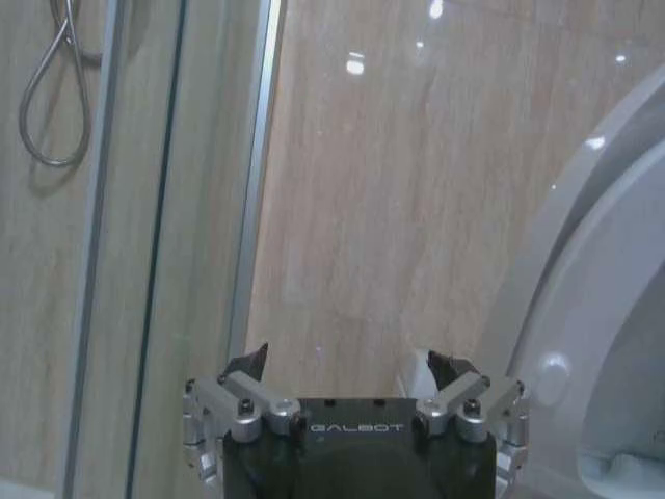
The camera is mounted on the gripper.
> Does the spot at (21,384) lie beyond 37 cm of the camera? (Y/N)
Y
> How far does the camera sit from the spot at (289,156)? [cm]
About 78.8 cm
> Can you tell if the spot at (430,117) is closer to the camera than the spot at (135,440)? (Y/N)
N
> Depth of the spot at (323,54) from the viewer? [cm]
About 80.1 cm
> Please report the distance between the lens and the spot at (564,119). [cm]
About 78.1 cm
> From the camera, how far is the spot at (320,62)? [cm]
About 80.1 cm
